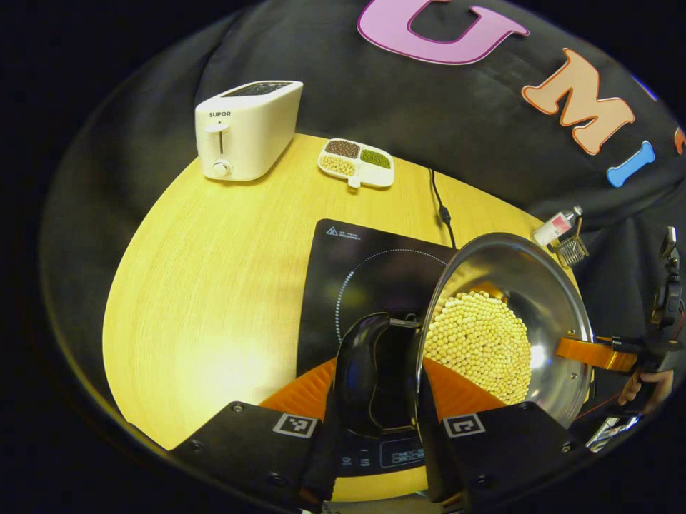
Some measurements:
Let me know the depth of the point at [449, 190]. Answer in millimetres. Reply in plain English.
Somewhere near 475 mm.

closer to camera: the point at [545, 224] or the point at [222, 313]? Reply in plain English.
Should be the point at [222, 313].

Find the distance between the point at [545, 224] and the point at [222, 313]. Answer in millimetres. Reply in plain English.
My estimate is 756 mm.

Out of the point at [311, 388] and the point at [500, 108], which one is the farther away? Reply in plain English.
The point at [500, 108] is the farther one.

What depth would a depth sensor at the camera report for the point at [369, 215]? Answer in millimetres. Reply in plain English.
It's about 360 mm away.

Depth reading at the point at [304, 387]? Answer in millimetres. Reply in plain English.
Maybe 92 mm.

